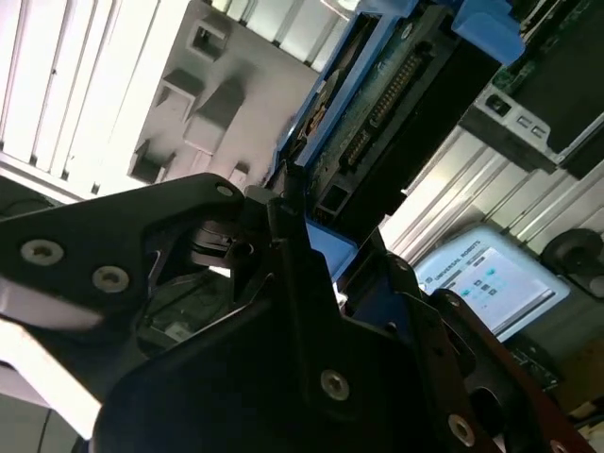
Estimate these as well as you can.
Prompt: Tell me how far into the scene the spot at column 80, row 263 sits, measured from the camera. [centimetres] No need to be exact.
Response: Roughly 7 centimetres.

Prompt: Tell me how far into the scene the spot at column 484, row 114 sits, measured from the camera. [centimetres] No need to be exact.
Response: Roughly 28 centimetres.

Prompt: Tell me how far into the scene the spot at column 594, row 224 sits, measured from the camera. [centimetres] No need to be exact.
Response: Roughly 53 centimetres.

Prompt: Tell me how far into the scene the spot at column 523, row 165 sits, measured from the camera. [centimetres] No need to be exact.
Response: Roughly 32 centimetres.

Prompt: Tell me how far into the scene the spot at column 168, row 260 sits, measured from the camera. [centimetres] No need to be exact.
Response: Roughly 10 centimetres.

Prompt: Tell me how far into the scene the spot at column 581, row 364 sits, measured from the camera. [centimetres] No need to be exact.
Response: Roughly 180 centimetres.

